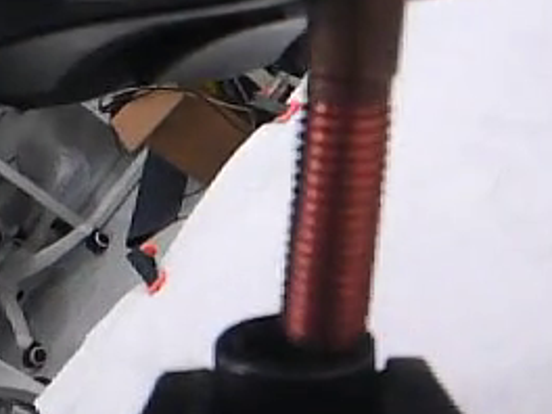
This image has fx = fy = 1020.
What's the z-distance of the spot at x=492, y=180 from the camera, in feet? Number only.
1.7
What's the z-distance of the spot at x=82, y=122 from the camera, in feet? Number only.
10.8
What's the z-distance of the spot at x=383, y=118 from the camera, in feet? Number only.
0.3
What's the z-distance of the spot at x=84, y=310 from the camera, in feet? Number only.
8.6
